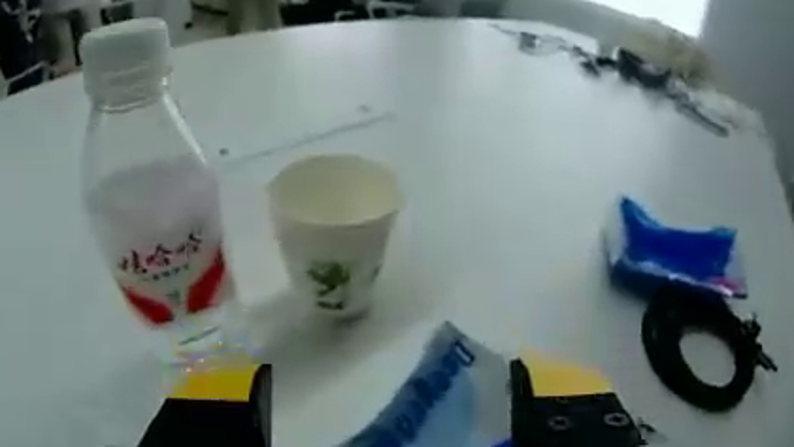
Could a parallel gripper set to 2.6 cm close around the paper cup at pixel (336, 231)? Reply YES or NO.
NO
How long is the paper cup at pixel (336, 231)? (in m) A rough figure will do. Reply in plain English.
The length of the paper cup at pixel (336, 231) is about 0.09 m.
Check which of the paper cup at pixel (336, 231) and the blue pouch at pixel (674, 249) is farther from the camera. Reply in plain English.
Of the paper cup at pixel (336, 231) and the blue pouch at pixel (674, 249), the more remote from the camera is the blue pouch.
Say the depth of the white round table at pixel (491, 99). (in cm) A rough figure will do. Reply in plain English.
From where the picture was taken, the white round table at pixel (491, 99) is about 60 cm away.
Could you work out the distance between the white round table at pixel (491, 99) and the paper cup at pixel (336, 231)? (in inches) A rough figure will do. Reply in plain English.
The paper cup at pixel (336, 231) lies at a distance from the white round table at pixel (491, 99) of about 19 in.
